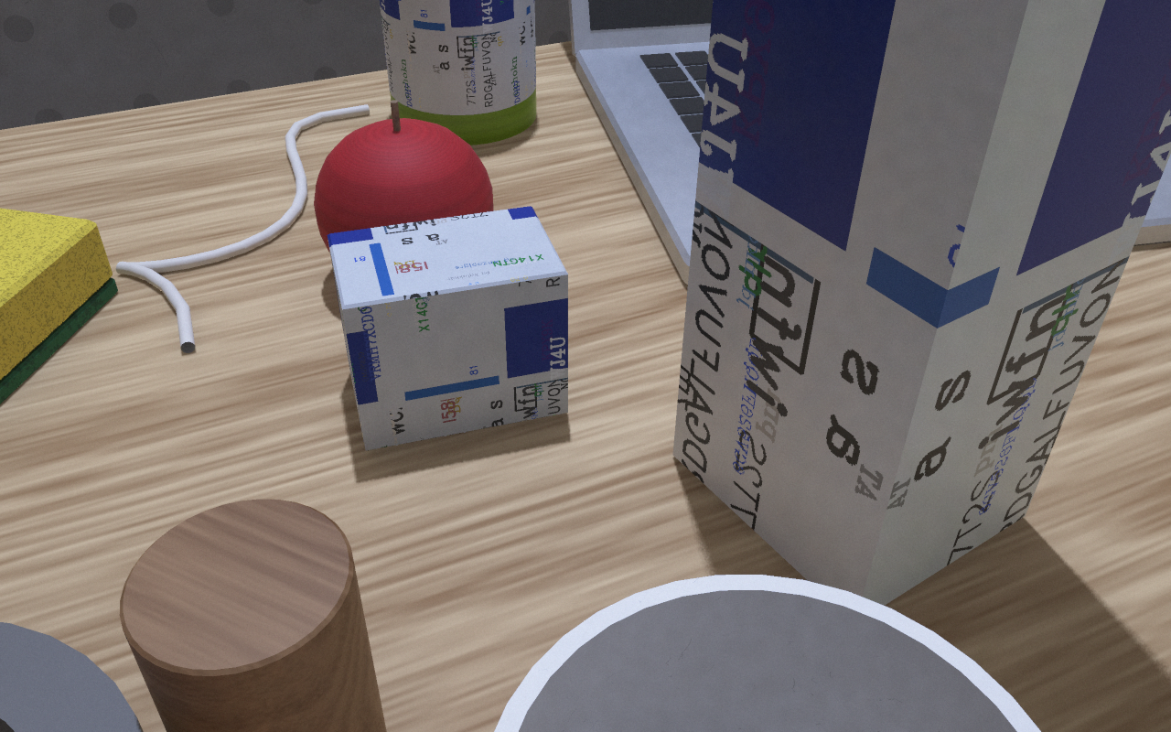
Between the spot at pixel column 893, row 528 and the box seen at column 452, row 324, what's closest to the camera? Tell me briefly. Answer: The spot at pixel column 893, row 528 is closer.
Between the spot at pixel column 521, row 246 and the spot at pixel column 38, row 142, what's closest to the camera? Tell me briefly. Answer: The spot at pixel column 521, row 246 is closer.
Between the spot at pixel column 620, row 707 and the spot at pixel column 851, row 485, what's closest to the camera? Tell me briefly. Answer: The spot at pixel column 620, row 707 is closer.
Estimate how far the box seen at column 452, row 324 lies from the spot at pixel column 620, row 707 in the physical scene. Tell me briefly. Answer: Just about 147 mm.
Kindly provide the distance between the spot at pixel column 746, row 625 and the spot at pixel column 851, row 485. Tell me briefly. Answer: 90 mm or so.
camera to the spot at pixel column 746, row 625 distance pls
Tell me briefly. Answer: The camera is 157 mm from the spot at pixel column 746, row 625.
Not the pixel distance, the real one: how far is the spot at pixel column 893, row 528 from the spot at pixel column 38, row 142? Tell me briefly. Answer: Approximately 420 mm.
